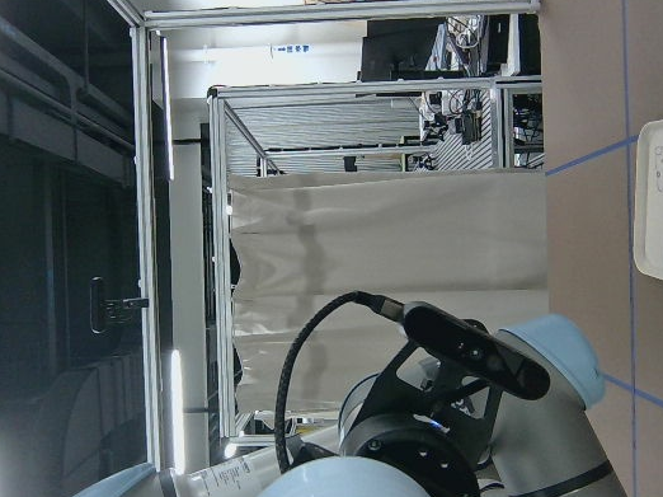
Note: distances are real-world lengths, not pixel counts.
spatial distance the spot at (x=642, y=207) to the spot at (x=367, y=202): 1.07 metres.
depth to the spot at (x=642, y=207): 0.89 metres.
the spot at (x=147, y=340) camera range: 1.32 metres.
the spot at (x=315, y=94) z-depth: 2.07 metres.
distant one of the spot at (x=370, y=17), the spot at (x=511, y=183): The spot at (x=511, y=183).
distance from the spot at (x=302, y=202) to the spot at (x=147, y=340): 0.76 metres.
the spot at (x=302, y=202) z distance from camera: 1.92 metres.
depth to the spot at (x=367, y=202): 1.90 metres.
